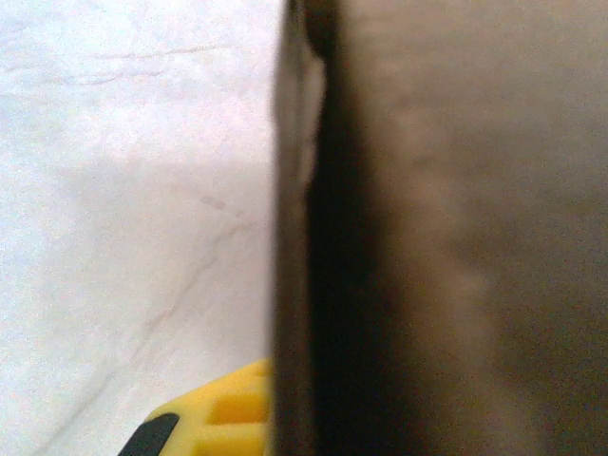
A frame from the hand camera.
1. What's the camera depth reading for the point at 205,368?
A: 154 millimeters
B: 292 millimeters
A: 154 millimeters
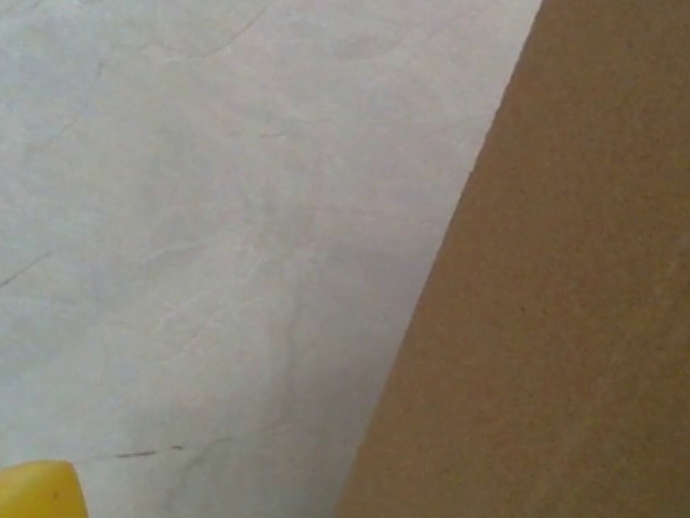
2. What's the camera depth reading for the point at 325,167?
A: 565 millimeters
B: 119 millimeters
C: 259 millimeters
C: 259 millimeters
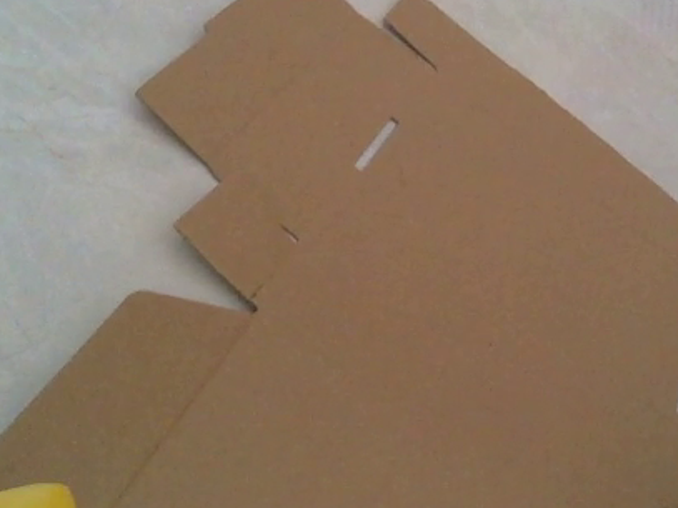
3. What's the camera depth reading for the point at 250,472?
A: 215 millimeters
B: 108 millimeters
A: 215 millimeters
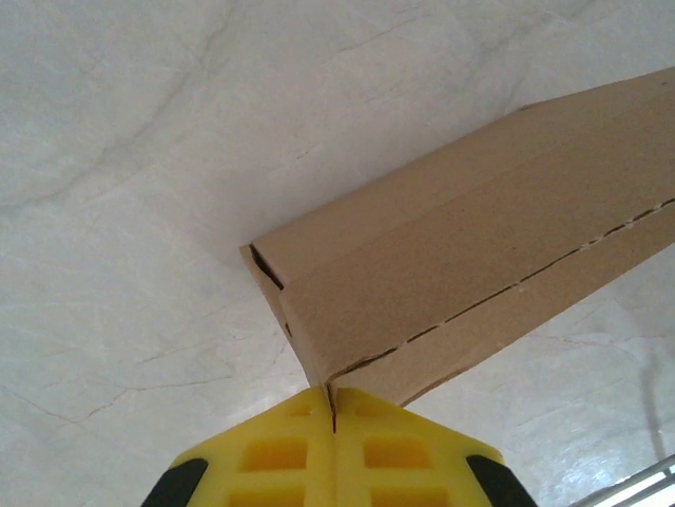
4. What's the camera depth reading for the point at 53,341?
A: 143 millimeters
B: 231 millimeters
B: 231 millimeters
